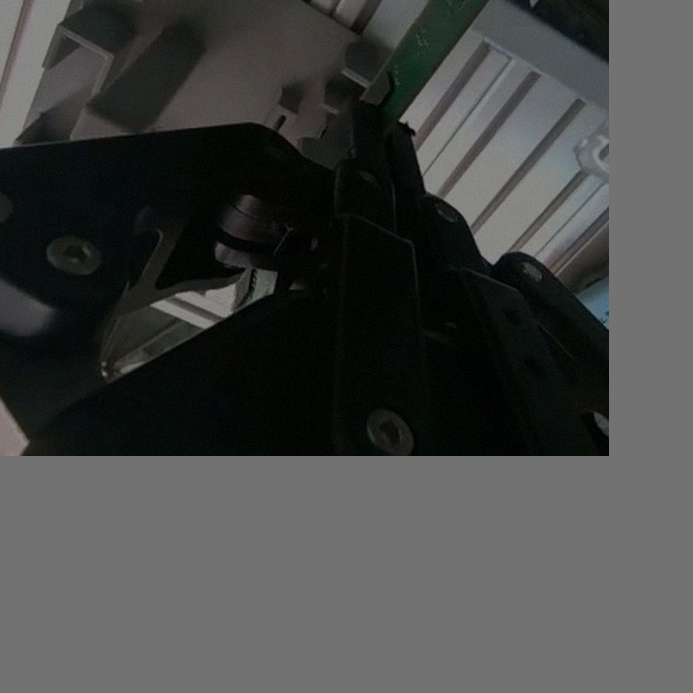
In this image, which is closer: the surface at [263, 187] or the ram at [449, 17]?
It's the surface at [263, 187].
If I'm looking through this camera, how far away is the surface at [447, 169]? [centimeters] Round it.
I'd estimate 44 cm.
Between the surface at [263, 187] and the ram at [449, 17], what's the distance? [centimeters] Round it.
roughly 8 cm
